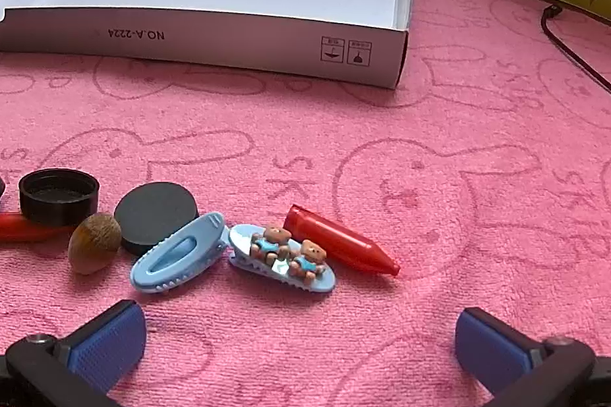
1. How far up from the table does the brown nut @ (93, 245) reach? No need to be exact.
2 cm
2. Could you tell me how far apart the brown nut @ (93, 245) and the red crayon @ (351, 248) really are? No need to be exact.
9 cm
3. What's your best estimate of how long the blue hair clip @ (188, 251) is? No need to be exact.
4 cm
